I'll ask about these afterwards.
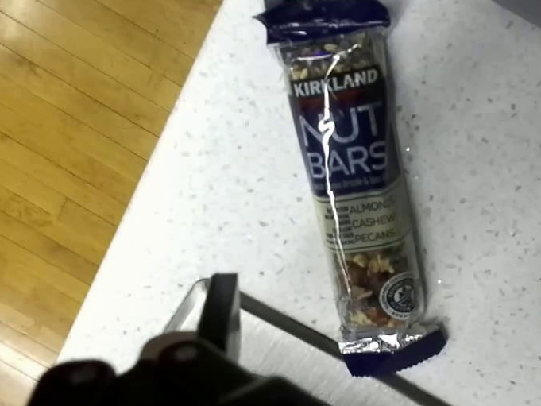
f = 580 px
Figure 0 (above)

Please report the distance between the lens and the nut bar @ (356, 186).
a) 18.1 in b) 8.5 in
b) 8.5 in

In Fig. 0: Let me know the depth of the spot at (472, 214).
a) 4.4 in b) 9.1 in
b) 9.1 in

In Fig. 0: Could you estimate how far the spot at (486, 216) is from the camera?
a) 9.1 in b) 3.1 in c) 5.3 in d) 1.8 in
a) 9.1 in

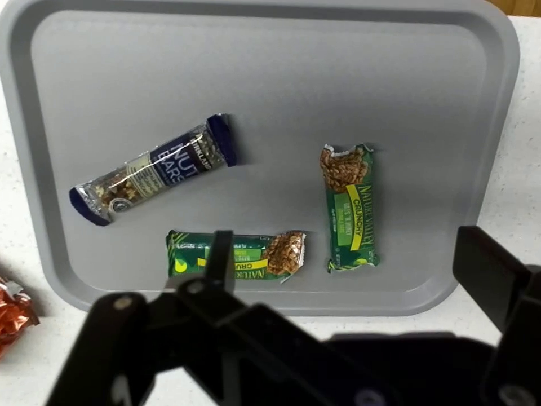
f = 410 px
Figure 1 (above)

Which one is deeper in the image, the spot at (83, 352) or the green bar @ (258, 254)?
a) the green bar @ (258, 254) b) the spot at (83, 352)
a) the green bar @ (258, 254)

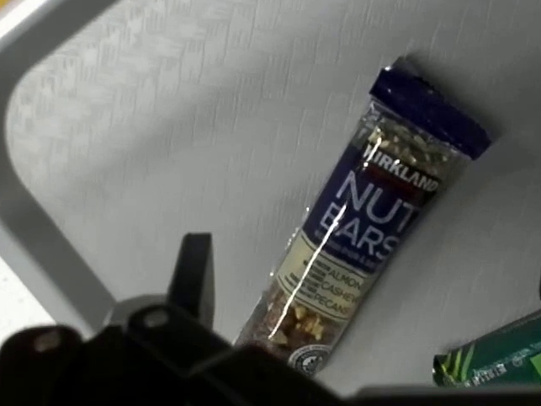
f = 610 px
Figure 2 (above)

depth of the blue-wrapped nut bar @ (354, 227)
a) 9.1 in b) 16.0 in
a) 9.1 in

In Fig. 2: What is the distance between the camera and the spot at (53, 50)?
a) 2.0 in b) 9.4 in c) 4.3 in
b) 9.4 in

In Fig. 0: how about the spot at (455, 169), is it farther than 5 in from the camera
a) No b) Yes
b) Yes

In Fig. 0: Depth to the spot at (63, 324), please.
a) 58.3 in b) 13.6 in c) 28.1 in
a) 58.3 in

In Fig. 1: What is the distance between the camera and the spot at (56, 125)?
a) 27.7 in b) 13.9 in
b) 13.9 in

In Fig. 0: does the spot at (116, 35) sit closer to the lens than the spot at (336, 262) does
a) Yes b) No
b) No

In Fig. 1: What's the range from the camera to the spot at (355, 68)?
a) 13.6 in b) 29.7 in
a) 13.6 in

